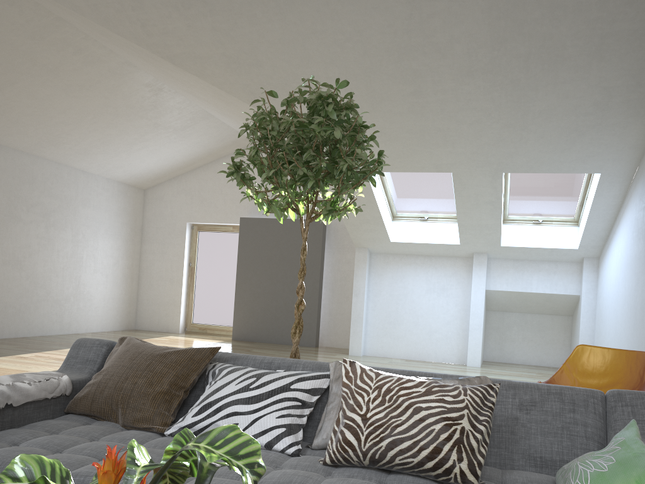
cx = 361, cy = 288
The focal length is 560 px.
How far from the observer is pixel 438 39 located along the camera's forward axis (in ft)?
15.8

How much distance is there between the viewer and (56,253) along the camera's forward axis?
9.01 m

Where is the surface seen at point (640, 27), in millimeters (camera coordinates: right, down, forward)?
(2201, -2057, 4409)

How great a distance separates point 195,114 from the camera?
876 centimetres

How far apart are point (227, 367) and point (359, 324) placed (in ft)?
21.8

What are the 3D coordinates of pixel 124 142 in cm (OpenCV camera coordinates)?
(-379, -234, 894)

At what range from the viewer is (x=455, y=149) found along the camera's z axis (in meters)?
6.19

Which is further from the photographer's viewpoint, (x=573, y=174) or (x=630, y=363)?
(x=573, y=174)

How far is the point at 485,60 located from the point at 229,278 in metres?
7.13

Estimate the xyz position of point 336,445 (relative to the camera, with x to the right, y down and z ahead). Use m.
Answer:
(-0.08, 0.51, 1.82)

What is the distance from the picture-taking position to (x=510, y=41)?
15.5 ft

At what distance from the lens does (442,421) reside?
5.76 feet

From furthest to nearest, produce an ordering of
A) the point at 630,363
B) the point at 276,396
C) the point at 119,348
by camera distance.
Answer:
the point at 630,363
the point at 119,348
the point at 276,396

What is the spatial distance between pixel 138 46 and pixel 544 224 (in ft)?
18.4

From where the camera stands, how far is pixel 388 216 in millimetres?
8258

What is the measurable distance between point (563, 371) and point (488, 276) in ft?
15.4

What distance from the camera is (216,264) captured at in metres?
10.9

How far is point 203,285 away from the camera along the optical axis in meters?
10.9

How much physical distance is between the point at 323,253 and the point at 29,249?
4592mm

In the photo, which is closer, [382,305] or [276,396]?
[276,396]

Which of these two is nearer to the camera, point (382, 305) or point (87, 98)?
point (87, 98)

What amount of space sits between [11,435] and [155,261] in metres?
9.54

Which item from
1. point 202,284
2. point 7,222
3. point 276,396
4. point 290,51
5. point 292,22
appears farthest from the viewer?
point 202,284
